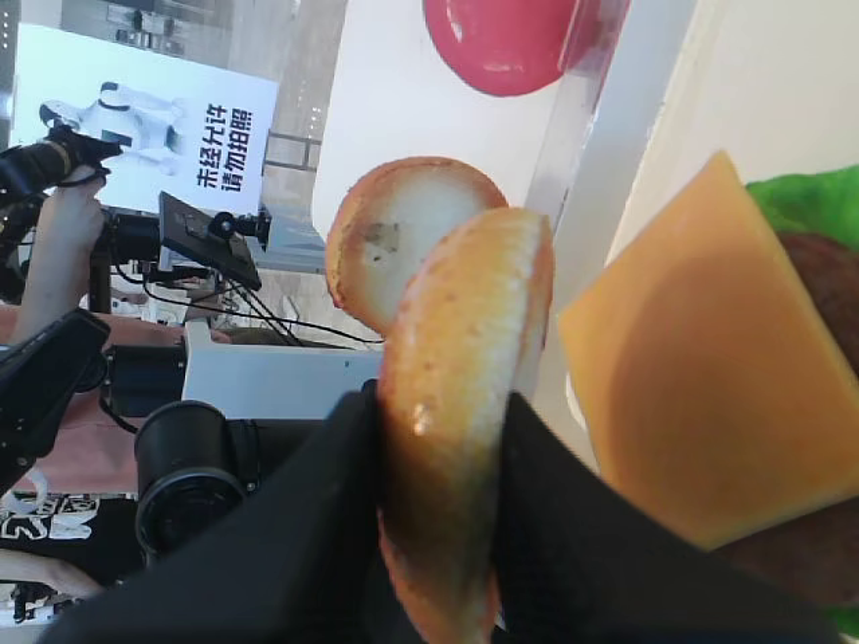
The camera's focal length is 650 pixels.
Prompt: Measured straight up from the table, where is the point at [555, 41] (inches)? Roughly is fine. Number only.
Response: 1

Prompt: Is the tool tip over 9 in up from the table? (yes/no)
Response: No

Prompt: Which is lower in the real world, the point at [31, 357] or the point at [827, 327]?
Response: point at [827, 327]

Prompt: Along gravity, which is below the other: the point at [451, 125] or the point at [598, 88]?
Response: point at [451, 125]

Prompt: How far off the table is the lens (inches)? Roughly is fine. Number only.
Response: 7

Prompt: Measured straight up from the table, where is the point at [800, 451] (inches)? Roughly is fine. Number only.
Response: 2

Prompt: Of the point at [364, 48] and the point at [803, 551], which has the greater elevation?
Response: point at [803, 551]

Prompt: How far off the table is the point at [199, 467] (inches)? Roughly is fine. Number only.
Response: 5

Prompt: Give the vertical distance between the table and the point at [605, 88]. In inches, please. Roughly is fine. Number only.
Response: 1

